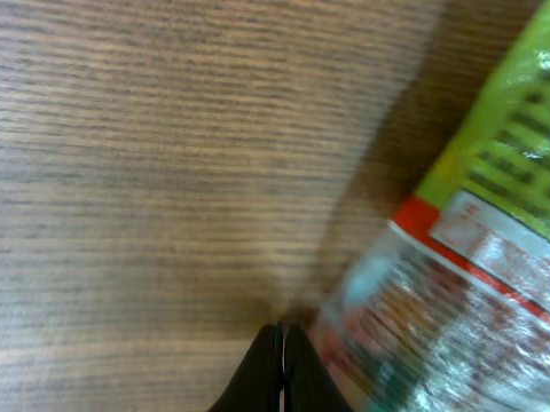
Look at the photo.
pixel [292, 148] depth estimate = 8.9 cm
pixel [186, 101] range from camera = 8.2 cm
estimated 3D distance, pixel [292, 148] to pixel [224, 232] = 2.6 cm
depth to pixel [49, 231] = 8.4 cm
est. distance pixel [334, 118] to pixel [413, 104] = 2.1 cm
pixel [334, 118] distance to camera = 8.9 cm
